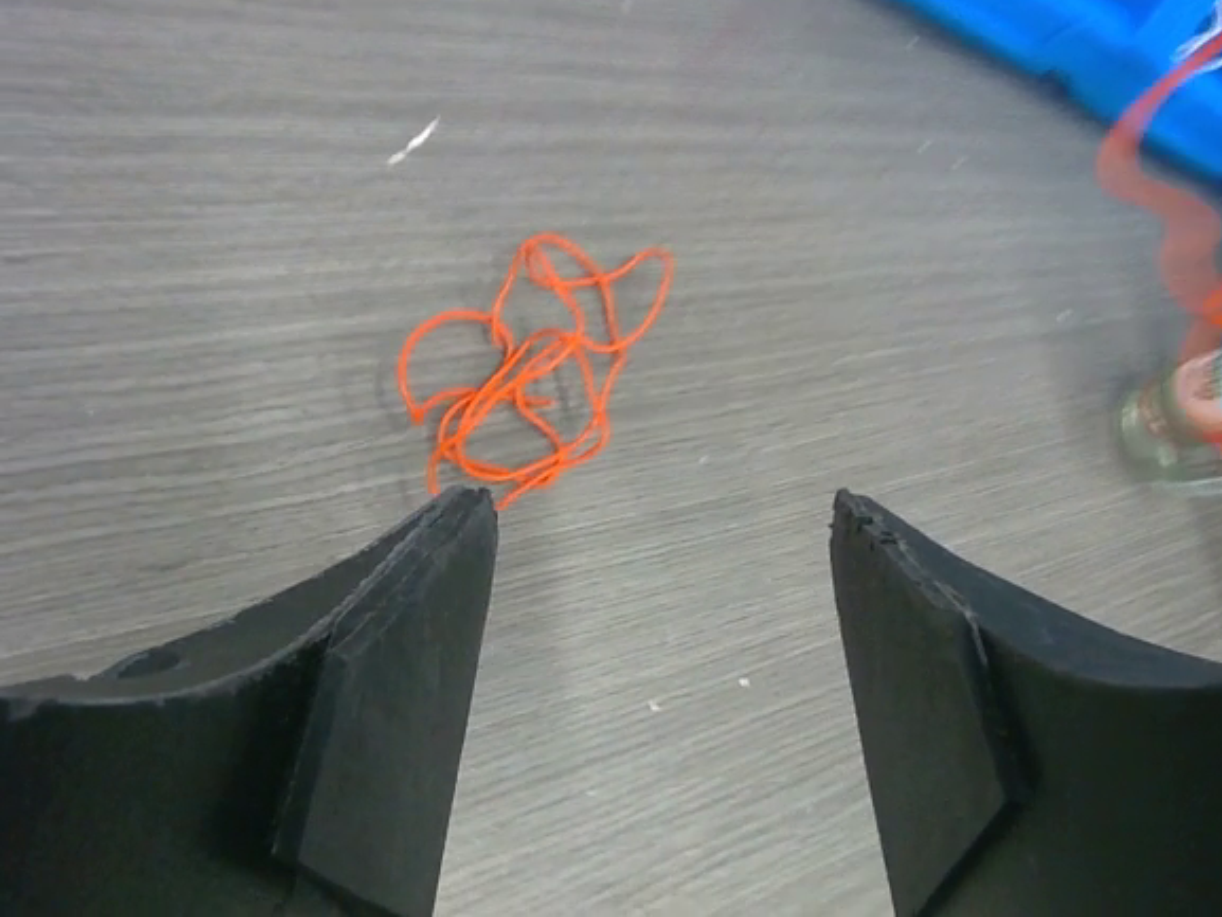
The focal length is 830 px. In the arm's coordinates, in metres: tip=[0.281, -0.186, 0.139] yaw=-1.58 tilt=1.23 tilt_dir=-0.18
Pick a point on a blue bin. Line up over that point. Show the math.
Blue bin: at (1093, 5)
Going straight down, the gripper lands at: (492, 586)
Gap right in the image ≈ 0.245 m
Gap up in the image ≈ 0.269 m
Image right, in the arm's axes = (cos(yaw), sin(yaw)) = (cos(-1.58), sin(-1.58)) = (-0.009, -1.000)
Image up, in the arm's axes = (-sin(yaw), cos(yaw)) = (1.000, -0.009)
Move = gap right · image right + gap up · image up = 0.245 · (-0.009, -1.000) + 0.269 · (1.000, -0.009) = (0.267, -0.247) m
Goal = tip + move = (0.281, -0.186) + (0.267, -0.247) = (0.548, -0.433) m
Distance to move = √(0.267² + (-0.247)²) = 0.364 m
Already lined up (within 0.02 m)? 0.364 ≥ 0.02, so no
